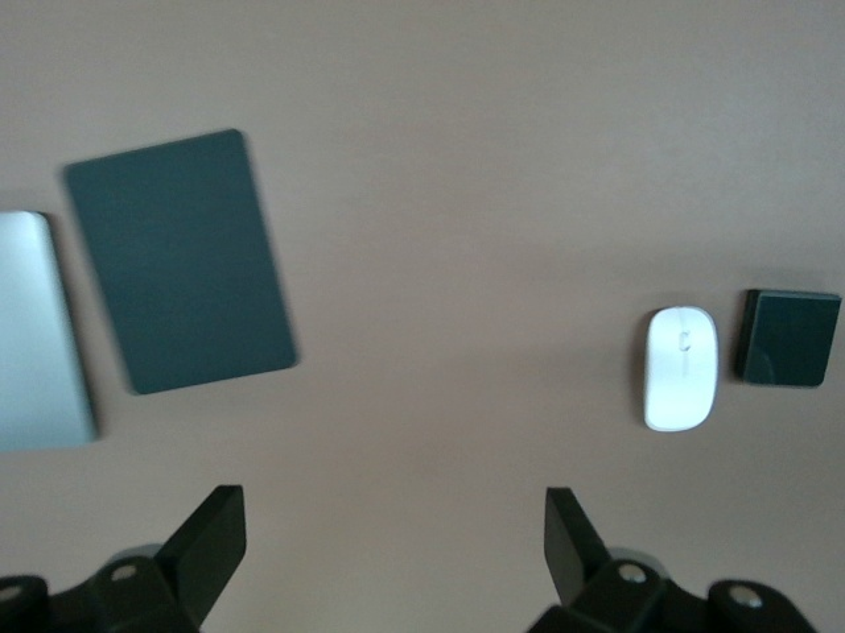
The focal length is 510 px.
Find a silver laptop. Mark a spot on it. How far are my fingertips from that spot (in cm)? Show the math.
Where the fingertips would meet: at (394, 515), depth ≈ 16.4 cm
Silver laptop: at (40, 336), depth ≈ 44.3 cm
Forward = object depth − fingertip depth = 44.3 − 16.4 = 27.9 cm
Right of the fingertips ≈ -32.7 cm
Down from the fingertips ≈ -4.9 cm
Distance = √(forward² + right² + down²) = √(27.9² + (-32.7)² + (-4.9)²) = 43.3 cm
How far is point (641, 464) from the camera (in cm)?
47.6
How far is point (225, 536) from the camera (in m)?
0.137
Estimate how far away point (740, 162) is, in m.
0.422
